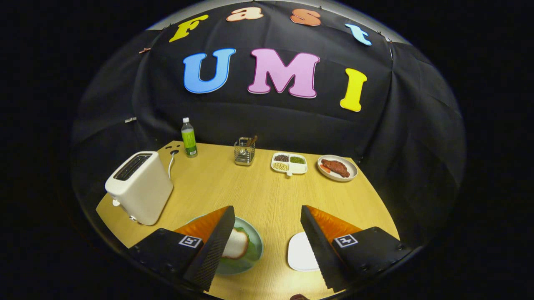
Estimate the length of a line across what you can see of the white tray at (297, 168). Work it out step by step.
True size ~ 15.6 cm
Opposite edges: (271, 161), (307, 167)
Size in pixels = sqrt((307 - 271)**2 + (167 - 161)**2) = 36 px
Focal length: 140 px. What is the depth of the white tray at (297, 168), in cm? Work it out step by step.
Distance = focal length * true size / size in pixels = 140 * 15.6 / 36 = 60.7 cm
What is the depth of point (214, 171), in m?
0.530
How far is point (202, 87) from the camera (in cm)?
59.8
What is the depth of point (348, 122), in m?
0.670
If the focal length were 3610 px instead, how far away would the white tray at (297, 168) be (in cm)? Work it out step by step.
Distance = focal length * true size / size in pixels = 3610 * 15.6 / 36 = 1564.3 cm
